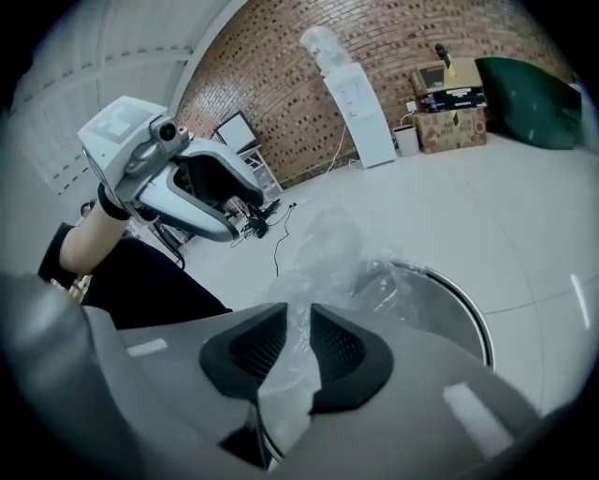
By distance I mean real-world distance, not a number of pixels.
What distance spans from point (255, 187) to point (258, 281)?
2.378 feet

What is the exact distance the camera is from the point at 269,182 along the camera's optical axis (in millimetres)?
1971

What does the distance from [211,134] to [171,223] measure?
111.30 inches

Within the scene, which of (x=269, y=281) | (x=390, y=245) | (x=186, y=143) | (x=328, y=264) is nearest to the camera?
(x=186, y=143)

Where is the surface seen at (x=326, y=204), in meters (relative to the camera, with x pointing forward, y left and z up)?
(1.033, -0.201, 0.227)

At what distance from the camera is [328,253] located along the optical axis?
0.649 m

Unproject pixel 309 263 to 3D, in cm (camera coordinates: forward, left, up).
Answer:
(66.9, -4.8, -13.8)

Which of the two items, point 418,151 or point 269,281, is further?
point 418,151

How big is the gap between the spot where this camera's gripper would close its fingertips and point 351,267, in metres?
0.476

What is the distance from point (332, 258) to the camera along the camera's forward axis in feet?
2.023

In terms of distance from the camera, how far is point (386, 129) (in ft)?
2.785

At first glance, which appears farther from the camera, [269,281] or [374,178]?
[374,178]

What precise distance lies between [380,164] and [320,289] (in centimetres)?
119.5

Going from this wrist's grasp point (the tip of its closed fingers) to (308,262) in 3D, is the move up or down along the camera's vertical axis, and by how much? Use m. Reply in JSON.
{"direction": "down", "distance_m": 0.082}

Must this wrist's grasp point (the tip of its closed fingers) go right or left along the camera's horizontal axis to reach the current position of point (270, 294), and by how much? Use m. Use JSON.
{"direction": "left", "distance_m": 0.129}

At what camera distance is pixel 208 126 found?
1.761m

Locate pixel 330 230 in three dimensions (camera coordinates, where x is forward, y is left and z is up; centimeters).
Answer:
(77.4, -17.6, 2.8)

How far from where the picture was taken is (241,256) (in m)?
1.135

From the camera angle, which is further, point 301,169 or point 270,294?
point 301,169

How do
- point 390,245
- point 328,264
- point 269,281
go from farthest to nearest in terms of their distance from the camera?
1. point 269,281
2. point 328,264
3. point 390,245

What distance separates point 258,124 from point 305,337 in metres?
2.227

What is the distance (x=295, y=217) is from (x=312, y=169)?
100.4 centimetres

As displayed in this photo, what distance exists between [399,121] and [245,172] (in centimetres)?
171.9

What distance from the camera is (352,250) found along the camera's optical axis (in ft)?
1.922

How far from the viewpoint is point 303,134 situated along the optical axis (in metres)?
1.500

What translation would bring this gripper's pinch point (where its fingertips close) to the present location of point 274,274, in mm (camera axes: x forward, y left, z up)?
(640, 127, -160)

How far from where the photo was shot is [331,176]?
4.792ft
